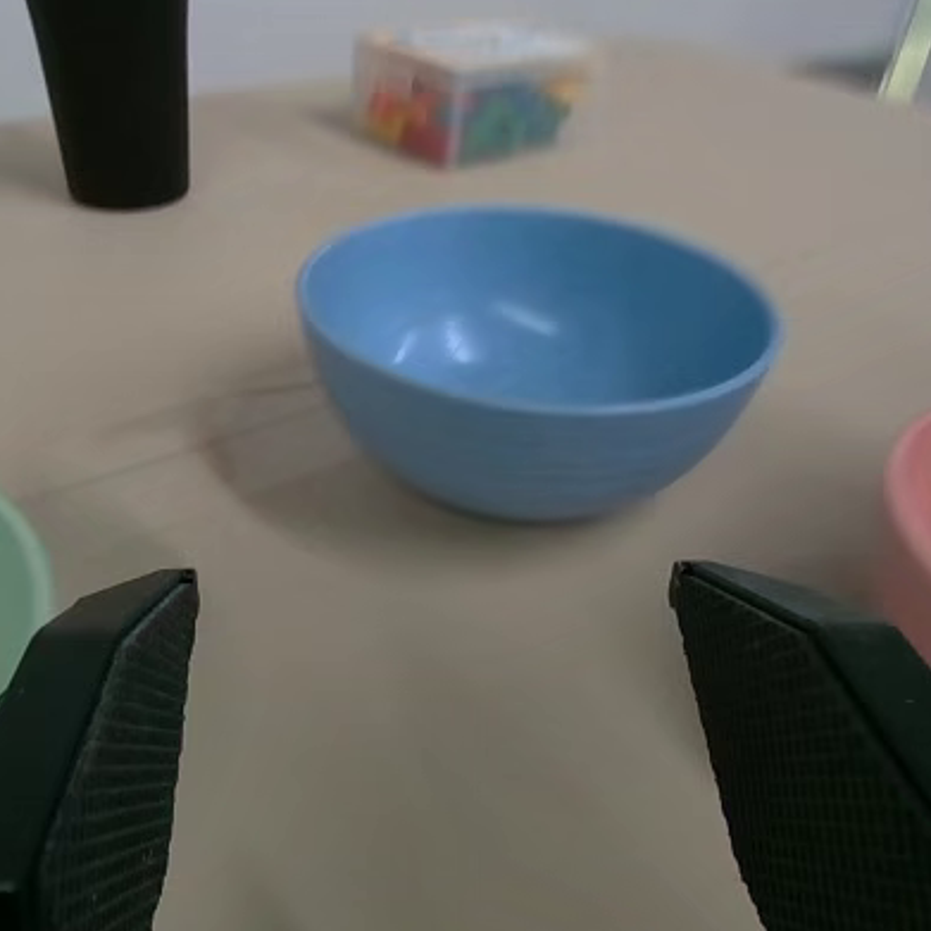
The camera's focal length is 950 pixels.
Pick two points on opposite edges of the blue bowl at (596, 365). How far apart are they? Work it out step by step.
Physical size: about 11.2 cm
Endpoints: (313, 365), (770, 365)
Size in pixels = 770 - 313 = 457 px
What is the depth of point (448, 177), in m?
0.52
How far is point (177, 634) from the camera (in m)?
0.10
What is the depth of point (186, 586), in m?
0.10
